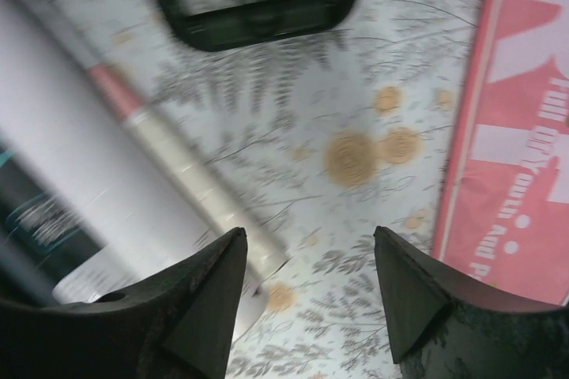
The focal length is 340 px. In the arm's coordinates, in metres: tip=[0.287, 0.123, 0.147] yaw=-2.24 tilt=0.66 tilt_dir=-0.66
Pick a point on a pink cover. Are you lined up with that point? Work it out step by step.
Pink cover: at (544, 181)
Going straight down, the gripper lands at: (312, 179)
Error right in the picture ≈ 0.186 m
Error up in the picture ≈ 0.000 m
Picture right, in the arm's axes = (cos(yaw), sin(yaw)) = (cos(-2.24), sin(-2.24)) = (-0.620, -0.784)
Picture up, in the arm's axes = (-sin(yaw), cos(yaw)) = (0.784, -0.620)
Move = error right · picture right + error up · picture up = 0.186 · (-0.620, -0.784) + 0.000 · (0.784, -0.620) = (-0.115, -0.146) m
Goal = tip + move = (0.287, 0.123) + (-0.115, -0.146) = (0.172, -0.023) m
Distance to move = √((-0.115)² + (-0.146)²) = 0.186 m
Lined up (within 0.02 m)? 0.186 ≥ 0.02, so no
